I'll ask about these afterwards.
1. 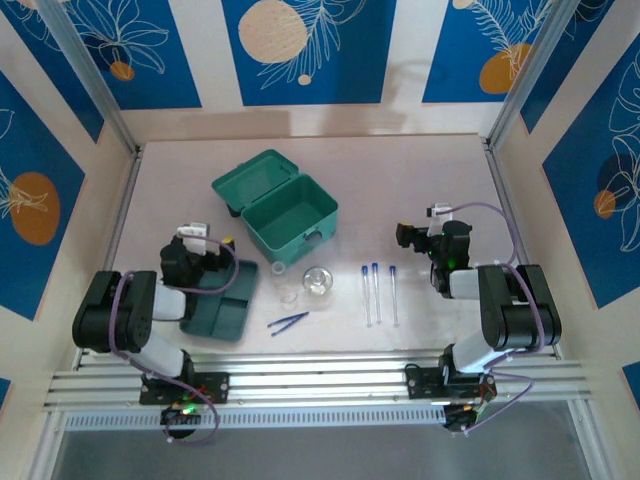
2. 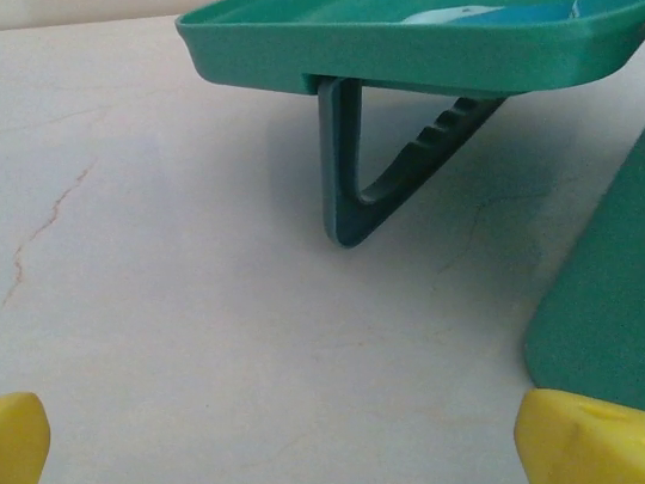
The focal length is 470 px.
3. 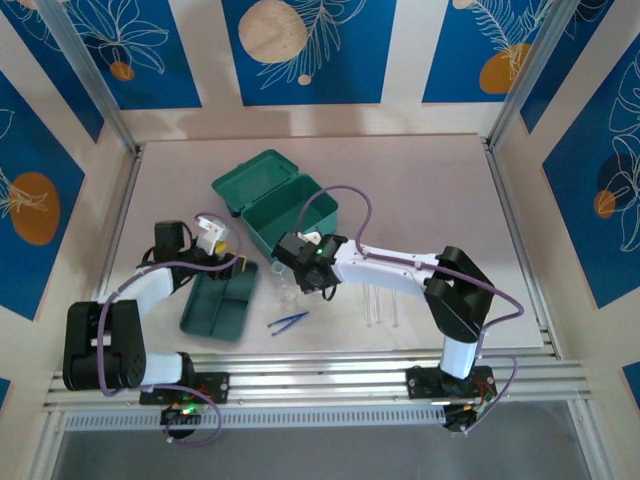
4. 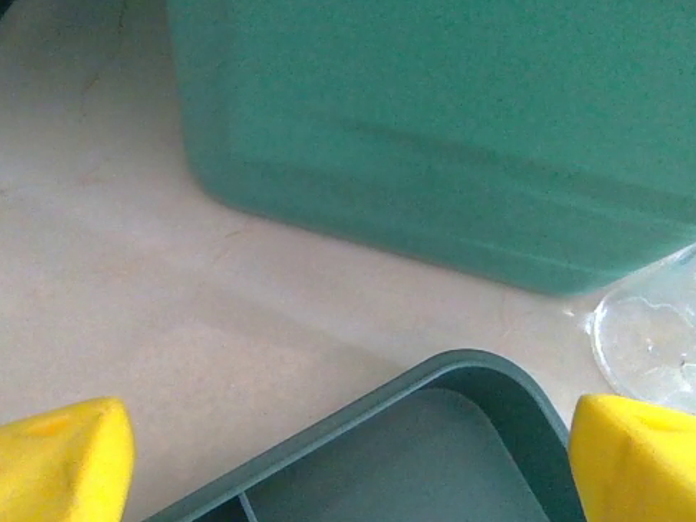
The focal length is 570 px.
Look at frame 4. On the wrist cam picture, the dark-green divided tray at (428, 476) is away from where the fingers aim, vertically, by 2.3 in down.
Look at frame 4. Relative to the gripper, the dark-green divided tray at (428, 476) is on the right.
